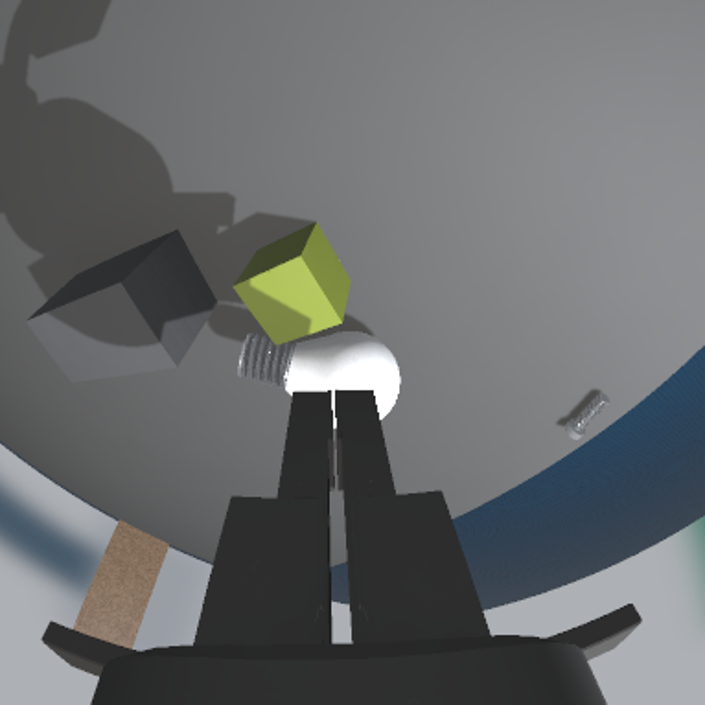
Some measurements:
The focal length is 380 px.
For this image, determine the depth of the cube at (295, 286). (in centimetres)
15.5 cm

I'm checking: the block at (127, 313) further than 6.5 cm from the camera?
yes

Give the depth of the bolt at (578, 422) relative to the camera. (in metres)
0.240 m

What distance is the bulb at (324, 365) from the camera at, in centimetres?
18.1 cm

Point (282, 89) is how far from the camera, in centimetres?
13.1 cm

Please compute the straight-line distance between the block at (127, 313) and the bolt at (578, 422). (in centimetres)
28.4 cm

